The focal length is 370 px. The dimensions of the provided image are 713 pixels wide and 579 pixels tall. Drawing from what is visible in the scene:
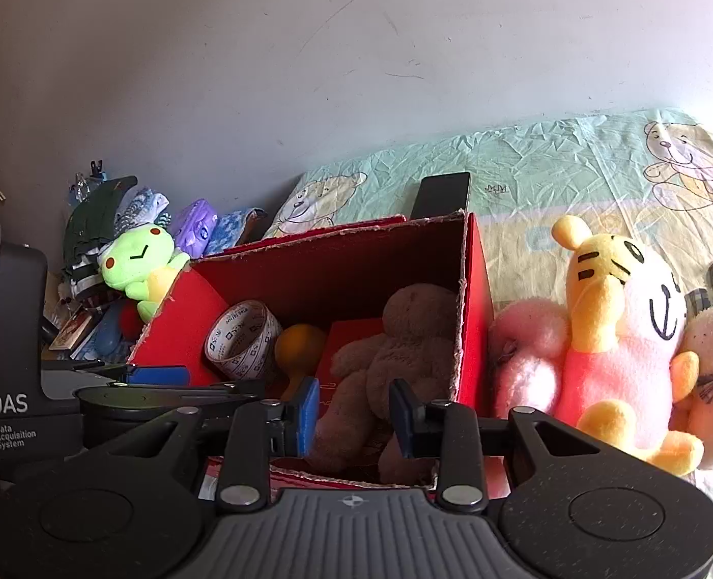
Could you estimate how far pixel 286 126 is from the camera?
0.681m

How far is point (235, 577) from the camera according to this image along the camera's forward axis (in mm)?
38

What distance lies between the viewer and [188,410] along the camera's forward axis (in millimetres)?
87

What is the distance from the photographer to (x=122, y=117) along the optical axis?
72.0cm

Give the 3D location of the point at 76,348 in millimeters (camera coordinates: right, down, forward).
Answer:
(-642, 134, 689)

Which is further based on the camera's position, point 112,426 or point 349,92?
point 349,92

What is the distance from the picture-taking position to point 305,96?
0.622 metres

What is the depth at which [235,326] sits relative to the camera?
1.372 feet

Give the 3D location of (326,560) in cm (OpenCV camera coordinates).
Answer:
(-0.4, 3.7, 4.2)

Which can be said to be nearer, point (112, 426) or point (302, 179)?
point (112, 426)

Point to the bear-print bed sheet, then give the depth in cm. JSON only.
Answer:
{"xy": [532, 165], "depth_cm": 46.9}

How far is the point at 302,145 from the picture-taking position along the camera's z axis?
706 millimetres

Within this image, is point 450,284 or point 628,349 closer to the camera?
point 628,349

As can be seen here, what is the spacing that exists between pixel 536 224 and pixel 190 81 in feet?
2.242

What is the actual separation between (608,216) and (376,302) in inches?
11.19

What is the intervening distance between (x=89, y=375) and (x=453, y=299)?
9.31 inches

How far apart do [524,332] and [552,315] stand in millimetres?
25

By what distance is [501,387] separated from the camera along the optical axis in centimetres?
20.7
